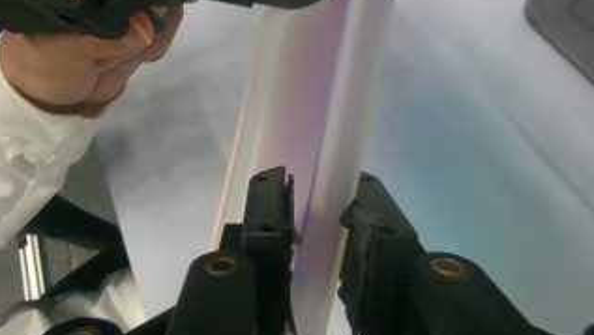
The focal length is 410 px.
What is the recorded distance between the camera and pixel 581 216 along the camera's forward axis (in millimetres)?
208

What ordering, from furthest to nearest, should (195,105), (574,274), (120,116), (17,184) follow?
(120,116), (195,105), (17,184), (574,274)

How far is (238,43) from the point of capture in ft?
1.048

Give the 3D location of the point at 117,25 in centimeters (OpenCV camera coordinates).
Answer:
(-5.4, -4.3, 12.1)

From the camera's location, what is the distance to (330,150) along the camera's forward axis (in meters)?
0.087

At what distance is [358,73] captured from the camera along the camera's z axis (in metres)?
0.087

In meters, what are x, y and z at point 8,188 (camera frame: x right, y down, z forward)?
(-0.195, 0.014, 0.262)

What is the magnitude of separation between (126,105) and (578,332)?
34.3 cm

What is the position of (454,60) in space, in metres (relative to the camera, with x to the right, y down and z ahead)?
(0.094, -0.064, 0.254)

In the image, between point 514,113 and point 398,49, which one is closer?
point 514,113

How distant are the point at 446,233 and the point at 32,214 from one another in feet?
0.952

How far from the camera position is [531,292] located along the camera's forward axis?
0.206m

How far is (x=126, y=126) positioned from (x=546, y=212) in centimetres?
30.5

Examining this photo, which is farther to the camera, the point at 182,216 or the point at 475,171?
the point at 182,216

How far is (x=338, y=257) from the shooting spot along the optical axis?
0.290 ft

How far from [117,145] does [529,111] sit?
11.77 inches

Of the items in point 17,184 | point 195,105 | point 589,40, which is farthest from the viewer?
point 195,105

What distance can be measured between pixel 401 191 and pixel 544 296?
0.283ft

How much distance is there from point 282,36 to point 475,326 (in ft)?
0.482

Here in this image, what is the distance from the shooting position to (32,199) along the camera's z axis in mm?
278

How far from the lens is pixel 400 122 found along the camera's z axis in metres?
0.255

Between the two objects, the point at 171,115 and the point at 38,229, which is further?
the point at 38,229

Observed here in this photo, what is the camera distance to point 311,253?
87 mm
